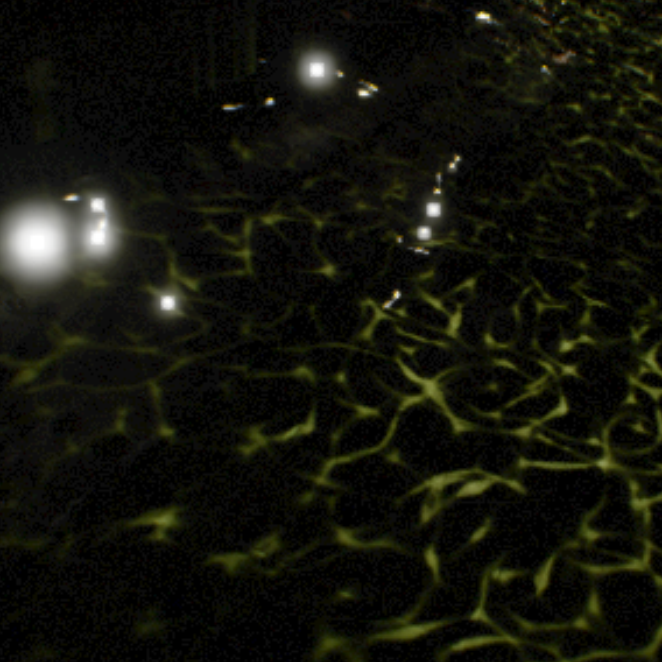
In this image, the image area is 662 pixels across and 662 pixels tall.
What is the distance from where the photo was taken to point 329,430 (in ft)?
19.8

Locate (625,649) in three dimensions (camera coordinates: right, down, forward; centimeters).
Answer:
(195, 212, 456)

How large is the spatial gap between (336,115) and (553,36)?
7.49 meters

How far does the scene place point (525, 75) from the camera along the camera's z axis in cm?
1287

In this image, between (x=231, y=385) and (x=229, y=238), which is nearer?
(x=231, y=385)

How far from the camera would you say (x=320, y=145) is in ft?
29.8

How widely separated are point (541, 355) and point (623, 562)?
2.42 metres

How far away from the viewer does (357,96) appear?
33.4 ft

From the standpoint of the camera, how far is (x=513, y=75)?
12706 millimetres

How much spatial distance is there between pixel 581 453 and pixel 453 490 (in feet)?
4.11

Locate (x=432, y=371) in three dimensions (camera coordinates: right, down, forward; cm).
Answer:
(95, 38, 678)

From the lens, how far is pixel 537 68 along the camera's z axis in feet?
43.6

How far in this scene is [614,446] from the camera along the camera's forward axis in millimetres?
6125

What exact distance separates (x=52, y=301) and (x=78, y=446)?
137cm

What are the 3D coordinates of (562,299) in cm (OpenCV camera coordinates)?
(245, -33, 761)

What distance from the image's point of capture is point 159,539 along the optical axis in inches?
197

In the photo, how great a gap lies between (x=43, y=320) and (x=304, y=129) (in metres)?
4.26

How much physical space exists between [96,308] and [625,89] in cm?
1144

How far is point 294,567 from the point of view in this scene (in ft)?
16.2
